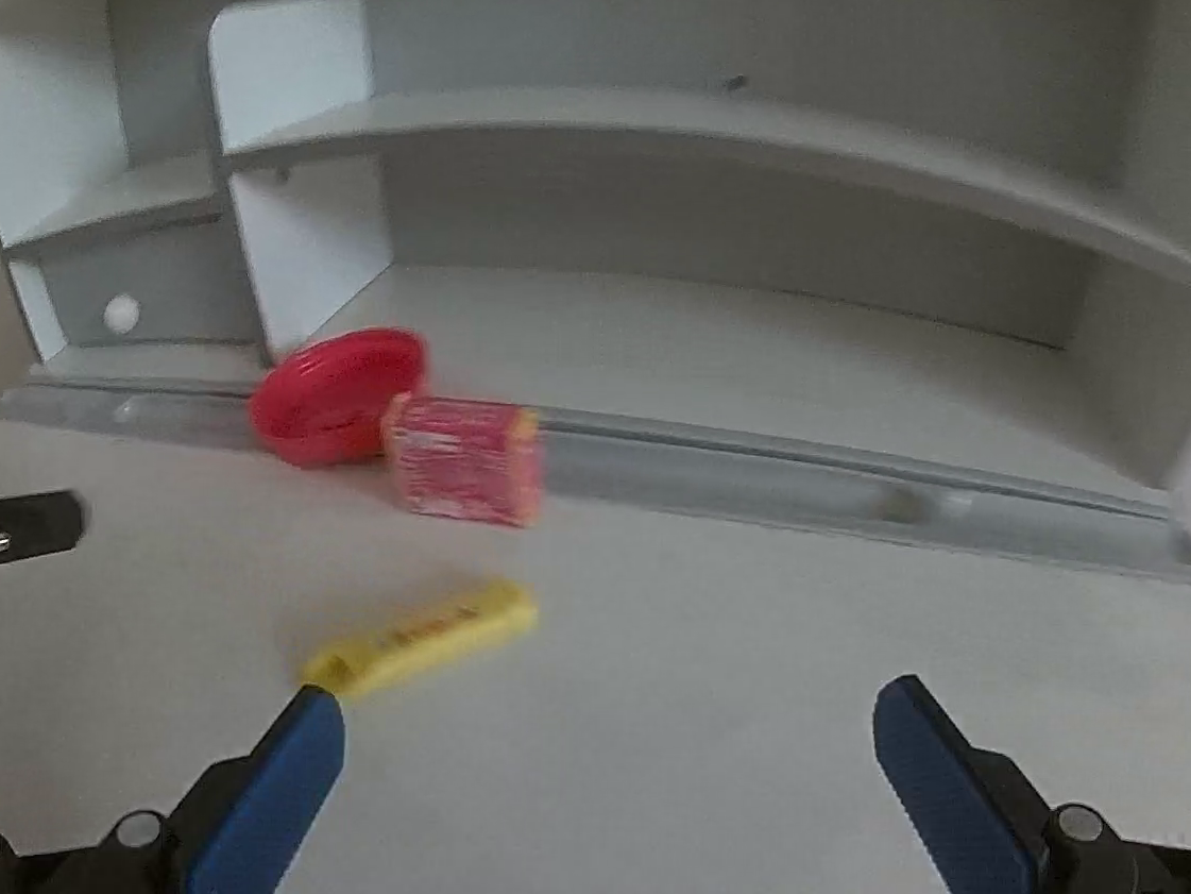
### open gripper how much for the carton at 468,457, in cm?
roughly 5.7cm

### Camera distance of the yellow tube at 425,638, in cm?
Close to 19.2cm.

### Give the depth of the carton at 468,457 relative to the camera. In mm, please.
The carton at 468,457 sits about 221mm away.

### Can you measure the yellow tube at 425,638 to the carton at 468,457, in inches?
Best guess: 2.5in.

